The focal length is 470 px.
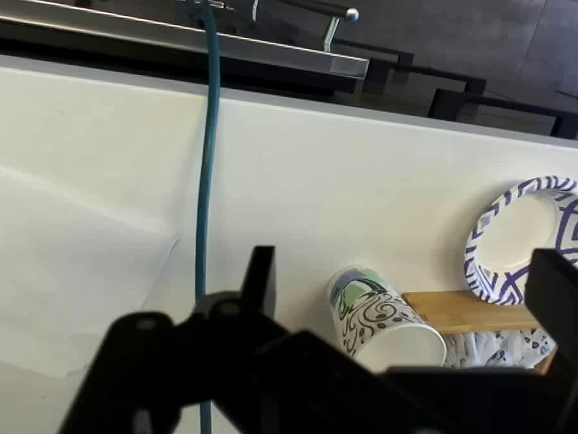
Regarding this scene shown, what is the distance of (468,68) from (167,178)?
1.22 meters

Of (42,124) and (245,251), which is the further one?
(245,251)

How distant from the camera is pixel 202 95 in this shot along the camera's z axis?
38.3 cm

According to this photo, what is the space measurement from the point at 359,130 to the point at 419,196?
0.10 meters

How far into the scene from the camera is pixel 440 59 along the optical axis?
1.34 metres

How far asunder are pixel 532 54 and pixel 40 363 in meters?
1.48

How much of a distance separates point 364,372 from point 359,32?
1303 mm

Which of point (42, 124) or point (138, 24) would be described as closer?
point (42, 124)

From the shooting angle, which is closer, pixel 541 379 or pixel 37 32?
pixel 541 379

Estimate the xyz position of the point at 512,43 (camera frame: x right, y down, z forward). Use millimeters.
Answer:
(661, -512, 1355)

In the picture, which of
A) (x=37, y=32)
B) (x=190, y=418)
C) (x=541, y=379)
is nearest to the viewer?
(x=541, y=379)

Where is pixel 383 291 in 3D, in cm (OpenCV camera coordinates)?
(9.1, 7.1, 44.3)

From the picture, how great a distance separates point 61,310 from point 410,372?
41.8 centimetres

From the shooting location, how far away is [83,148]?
14.98 inches

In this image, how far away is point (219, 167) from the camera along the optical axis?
1.329 ft

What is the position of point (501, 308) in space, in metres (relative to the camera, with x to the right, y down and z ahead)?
(0.239, 0.102, 0.516)

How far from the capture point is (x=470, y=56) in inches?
53.13

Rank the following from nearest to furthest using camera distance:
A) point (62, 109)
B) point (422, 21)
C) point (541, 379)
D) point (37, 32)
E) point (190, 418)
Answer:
1. point (541, 379)
2. point (62, 109)
3. point (37, 32)
4. point (190, 418)
5. point (422, 21)

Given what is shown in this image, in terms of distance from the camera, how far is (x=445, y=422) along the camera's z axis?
0.07 m

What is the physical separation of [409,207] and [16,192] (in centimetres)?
34.4

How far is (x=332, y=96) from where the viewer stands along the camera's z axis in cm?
47.0

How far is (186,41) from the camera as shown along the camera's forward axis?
16.64 inches

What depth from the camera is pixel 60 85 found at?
35.8cm
